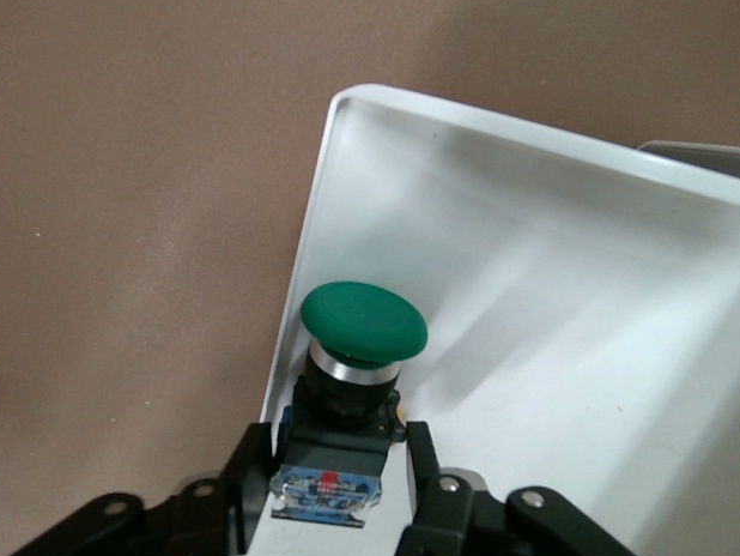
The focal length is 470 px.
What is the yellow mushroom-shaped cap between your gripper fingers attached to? The mushroom-shaped cap is actually green, and it is attached to a black body with a silver collar.
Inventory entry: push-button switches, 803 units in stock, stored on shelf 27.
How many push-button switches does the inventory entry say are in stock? The entry says 803 units are in stock.
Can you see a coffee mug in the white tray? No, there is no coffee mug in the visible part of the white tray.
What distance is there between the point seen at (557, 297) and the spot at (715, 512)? roughly 10.2 cm
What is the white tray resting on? The white tray is resting on a plain brown surface.
